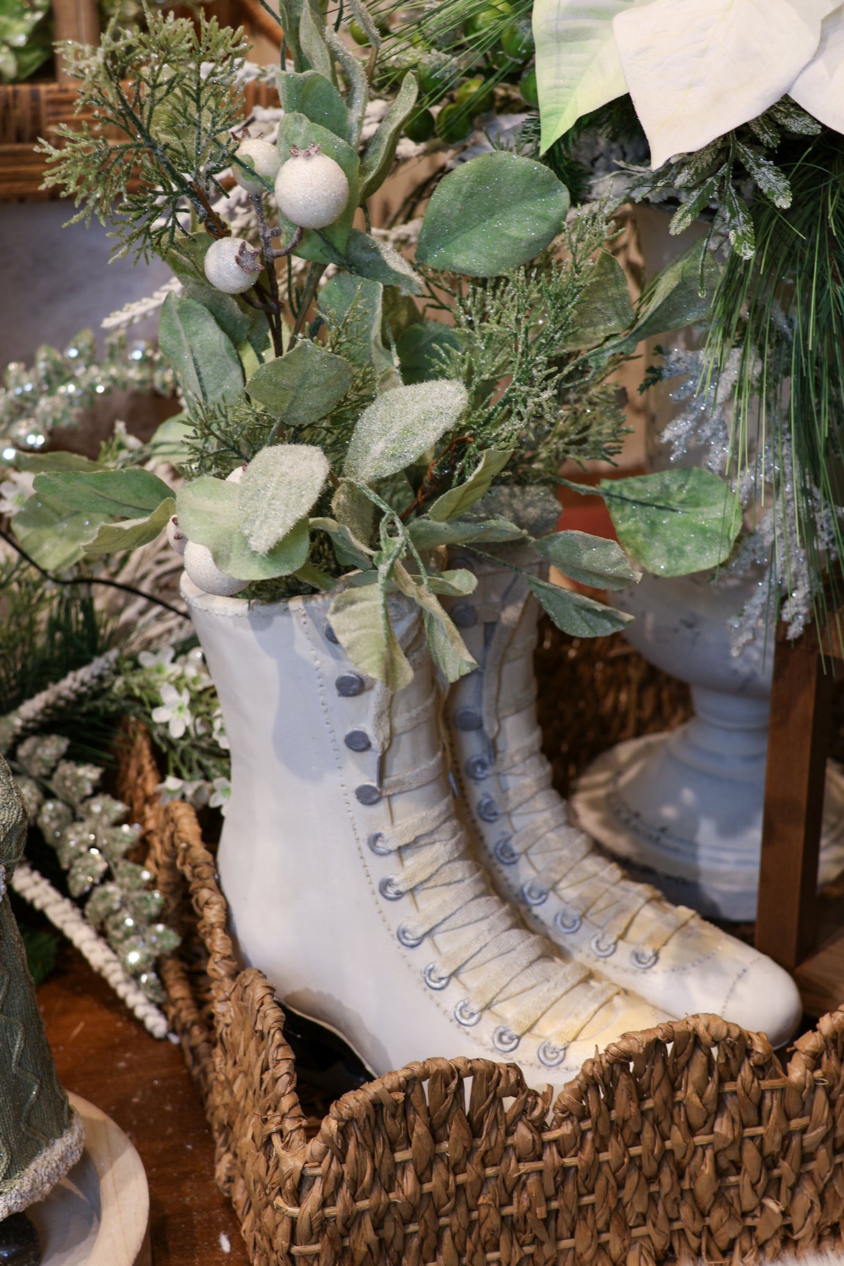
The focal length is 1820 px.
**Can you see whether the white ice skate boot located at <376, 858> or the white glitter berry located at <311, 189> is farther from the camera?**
The white ice skate boot

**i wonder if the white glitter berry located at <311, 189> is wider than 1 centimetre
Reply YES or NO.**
YES

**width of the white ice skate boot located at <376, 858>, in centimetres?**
9.9 centimetres

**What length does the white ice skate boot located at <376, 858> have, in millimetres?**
238 millimetres

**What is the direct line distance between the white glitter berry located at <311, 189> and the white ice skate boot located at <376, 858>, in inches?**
10.1 inches

